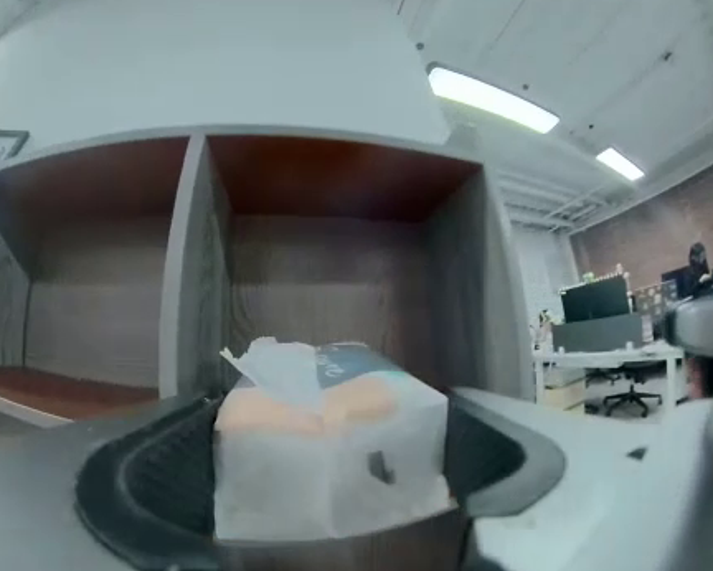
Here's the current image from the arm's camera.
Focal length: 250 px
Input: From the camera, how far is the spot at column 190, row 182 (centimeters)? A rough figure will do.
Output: 13 cm
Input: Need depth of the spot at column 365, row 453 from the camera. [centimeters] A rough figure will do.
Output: 7 cm
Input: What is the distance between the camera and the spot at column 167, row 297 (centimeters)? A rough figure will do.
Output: 12 cm
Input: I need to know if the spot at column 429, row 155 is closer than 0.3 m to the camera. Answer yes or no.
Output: Yes
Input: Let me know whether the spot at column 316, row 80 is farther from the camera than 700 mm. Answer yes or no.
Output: No
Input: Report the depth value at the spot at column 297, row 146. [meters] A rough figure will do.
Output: 0.17 m
